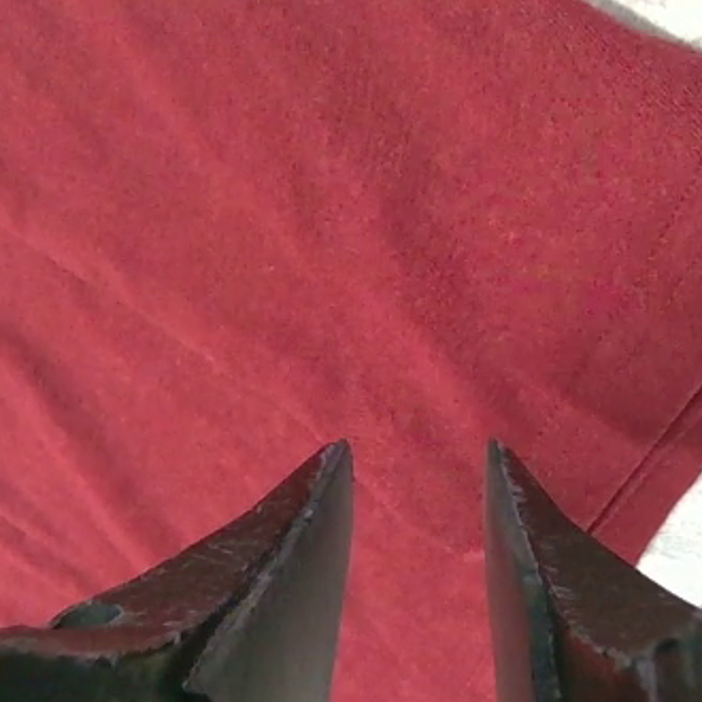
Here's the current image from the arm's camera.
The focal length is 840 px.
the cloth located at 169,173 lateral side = left
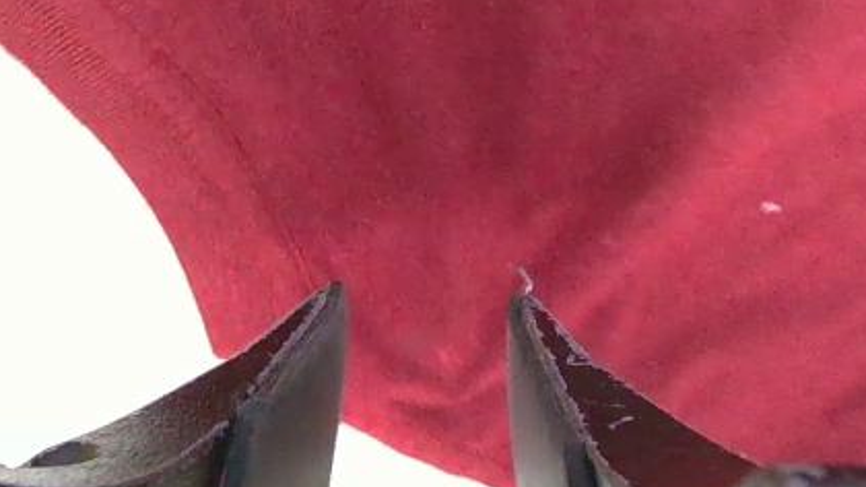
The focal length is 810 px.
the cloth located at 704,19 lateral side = right
